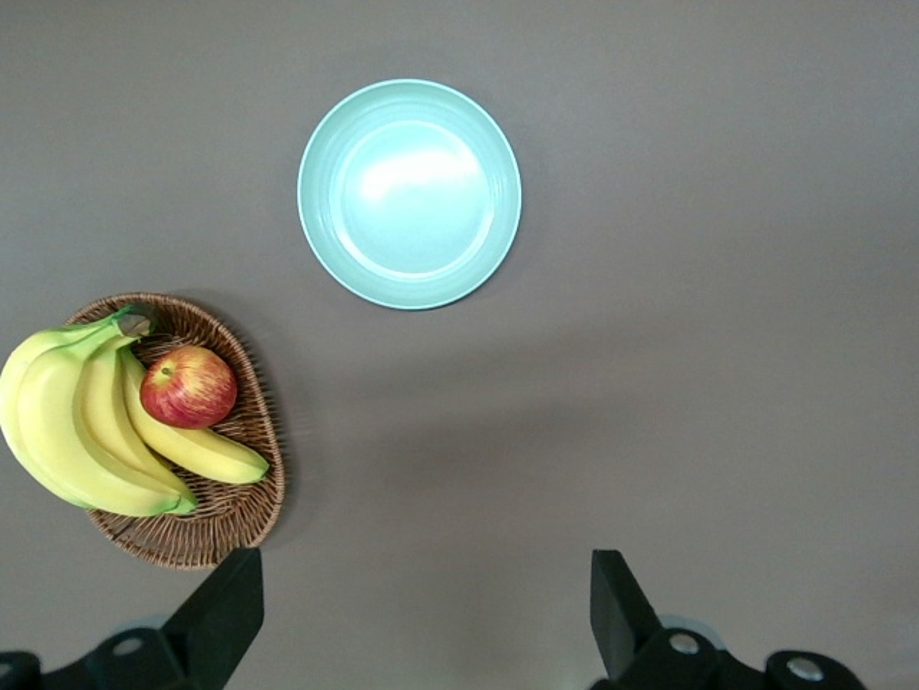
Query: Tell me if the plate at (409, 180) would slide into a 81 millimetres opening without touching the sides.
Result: no
